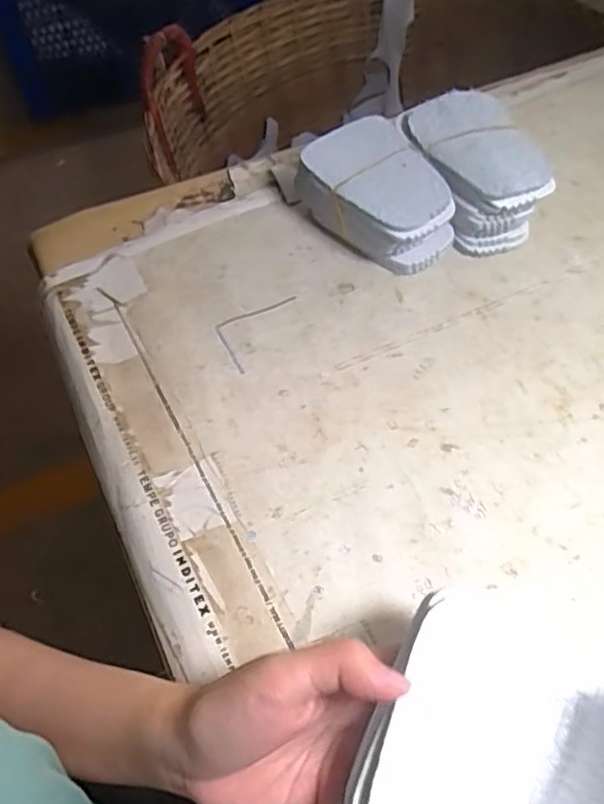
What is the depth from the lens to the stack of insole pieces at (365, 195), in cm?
44.6
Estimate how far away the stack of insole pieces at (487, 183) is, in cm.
45.1
